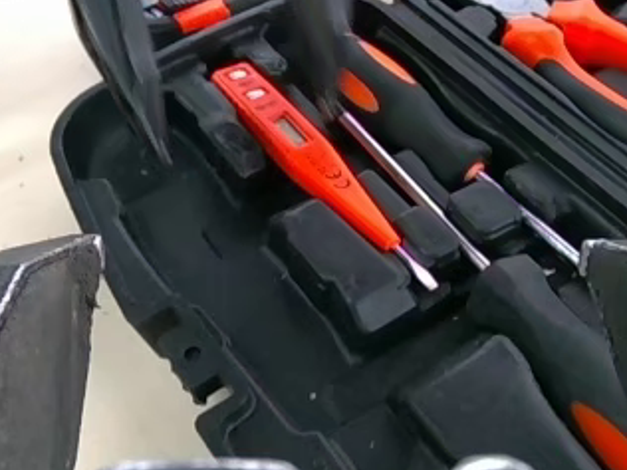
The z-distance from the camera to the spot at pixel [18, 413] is 7.0 centimetres.
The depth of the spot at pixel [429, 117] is 27.1 centimetres.
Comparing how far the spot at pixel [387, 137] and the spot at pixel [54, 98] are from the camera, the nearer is the spot at pixel [387, 137].
